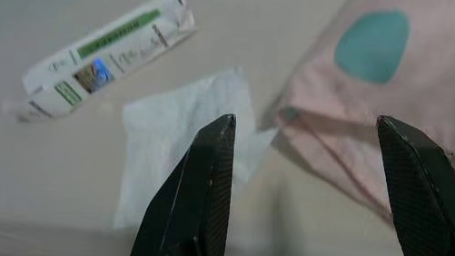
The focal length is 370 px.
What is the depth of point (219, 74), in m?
0.291
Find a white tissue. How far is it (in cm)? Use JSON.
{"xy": [163, 123], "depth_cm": 28.1}
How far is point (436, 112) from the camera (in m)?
0.193
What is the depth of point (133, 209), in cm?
25.3
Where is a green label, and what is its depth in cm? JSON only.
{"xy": [116, 34], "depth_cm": 31.7}
